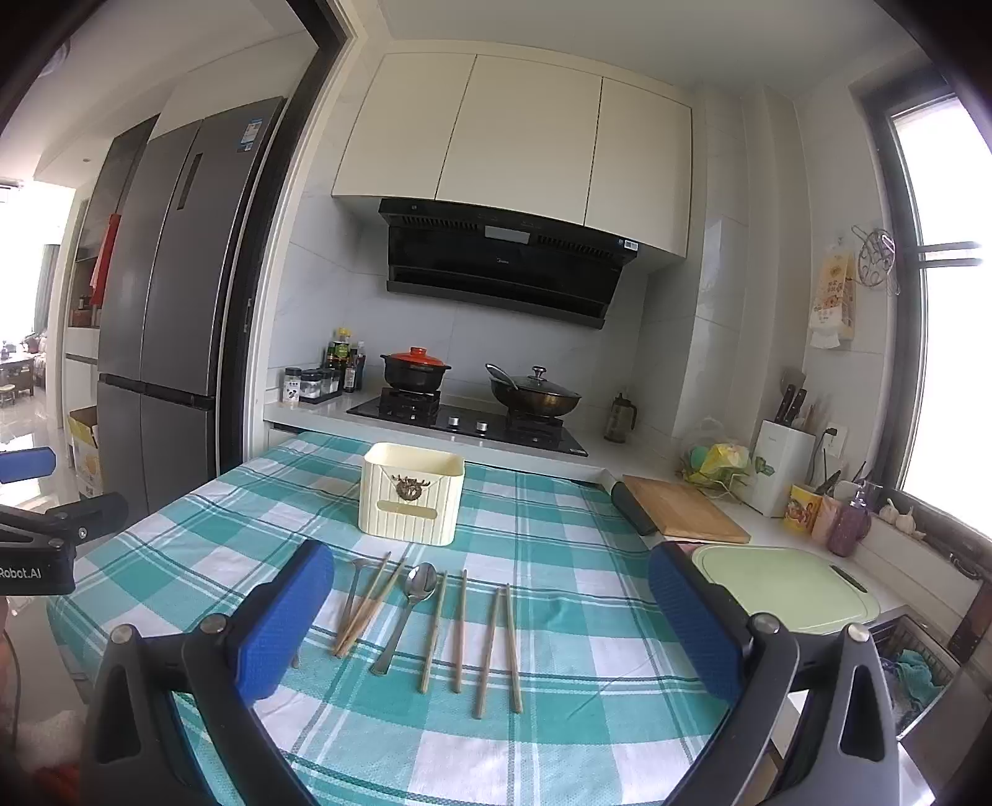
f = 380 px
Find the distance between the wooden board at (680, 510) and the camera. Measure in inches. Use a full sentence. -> The z-distance from the camera to the wooden board at (680, 510) is 28.3 inches.
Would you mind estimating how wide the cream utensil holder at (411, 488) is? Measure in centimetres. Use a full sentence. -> The true width of the cream utensil holder at (411, 488) is 15.9 centimetres.
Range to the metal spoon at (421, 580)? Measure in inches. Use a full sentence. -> The depth of the metal spoon at (421, 580) is 18.7 inches.
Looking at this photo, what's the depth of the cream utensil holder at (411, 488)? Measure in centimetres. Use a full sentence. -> From the viewpoint of this photo, the cream utensil holder at (411, 488) is 57.2 centimetres away.
